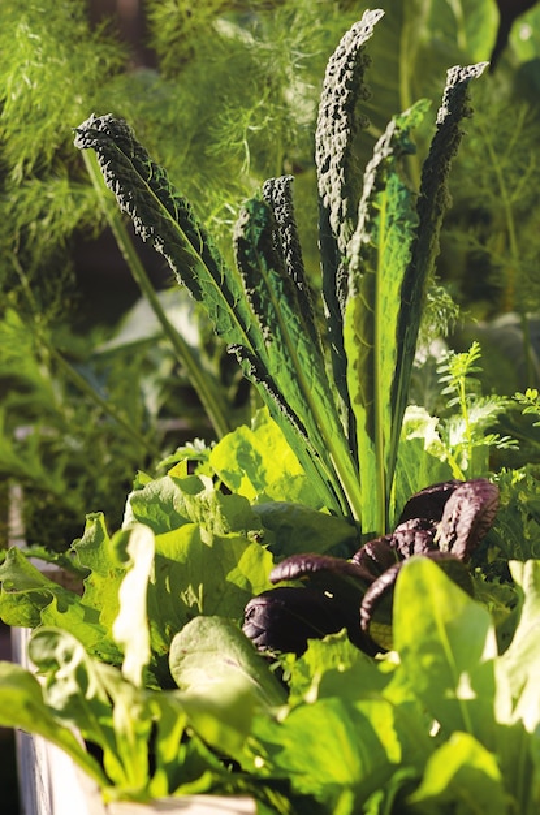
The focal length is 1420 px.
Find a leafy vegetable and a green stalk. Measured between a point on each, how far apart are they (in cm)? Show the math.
Leafy vegetable: at (283, 284), depth ≈ 76.4 cm
Green stalk: at (155, 303), depth ≈ 117.5 cm
Offset across the image ≈ 10.4 cm
Depth offset = 117.5 - 76.4 = 41.1 cm
Total distance = sqrt(offset across the image^2 + depth offset^2) = sqrt(10.4^2 + 41.1^2) = 42.4 cm
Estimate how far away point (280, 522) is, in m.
0.771
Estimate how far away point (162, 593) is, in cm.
74.4
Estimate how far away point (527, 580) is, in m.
0.676
